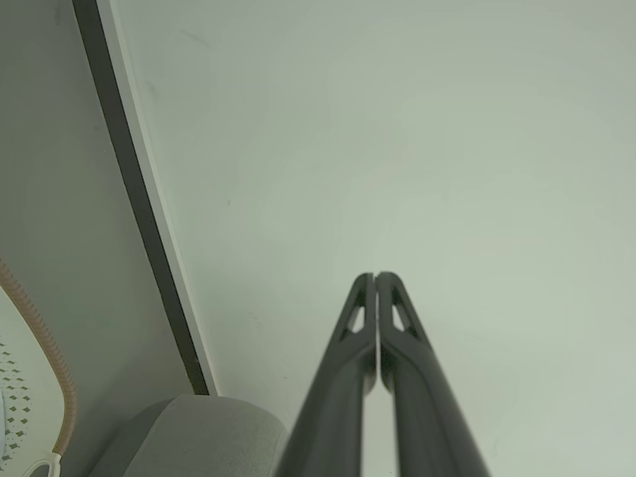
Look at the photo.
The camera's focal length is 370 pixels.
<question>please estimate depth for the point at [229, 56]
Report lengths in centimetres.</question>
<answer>About 61.3 centimetres from the camera.</answer>
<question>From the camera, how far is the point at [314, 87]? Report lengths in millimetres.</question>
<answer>Estimated at 610 millimetres.</answer>
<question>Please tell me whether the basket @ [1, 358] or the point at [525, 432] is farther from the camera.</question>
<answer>The point at [525, 432] is farther.</answer>
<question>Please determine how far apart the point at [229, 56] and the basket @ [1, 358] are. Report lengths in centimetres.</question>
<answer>The distance is about 50.6 centimetres.</answer>
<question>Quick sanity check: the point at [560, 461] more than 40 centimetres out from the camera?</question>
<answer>Yes</answer>
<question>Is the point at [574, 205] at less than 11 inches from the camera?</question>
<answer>No</answer>
